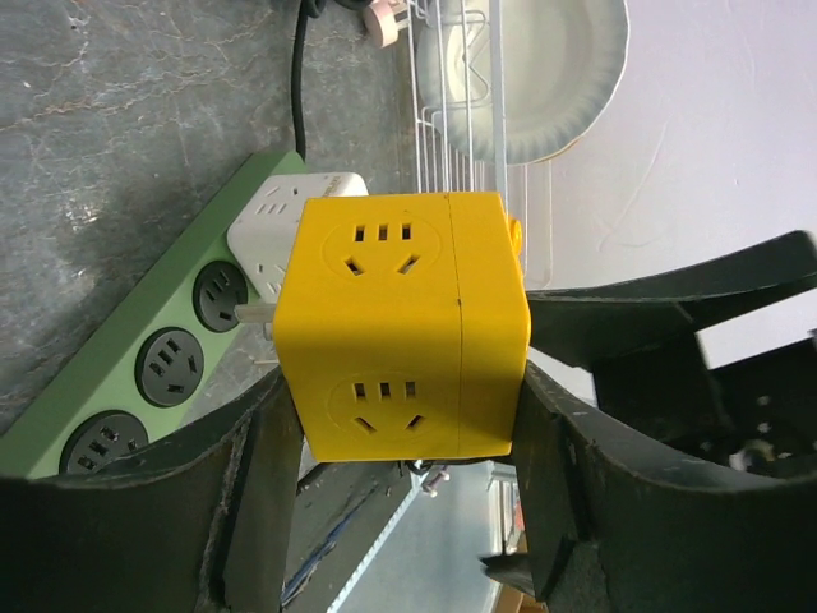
Any idea how wide the yellow cube adapter is (metres)? Round it. Answer: 0.06m
how far away is the green power strip from the camera in this shot
[metres] Round it. Answer: 0.20m
